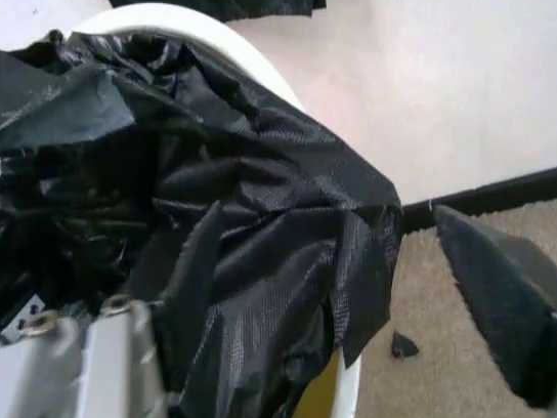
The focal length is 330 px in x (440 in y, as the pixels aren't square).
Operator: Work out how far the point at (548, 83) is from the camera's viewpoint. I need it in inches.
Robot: 18.1
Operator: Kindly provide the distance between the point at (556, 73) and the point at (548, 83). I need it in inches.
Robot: 0.5
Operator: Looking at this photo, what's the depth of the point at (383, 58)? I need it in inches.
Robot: 18.5
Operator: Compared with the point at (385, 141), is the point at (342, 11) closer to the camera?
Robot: Yes
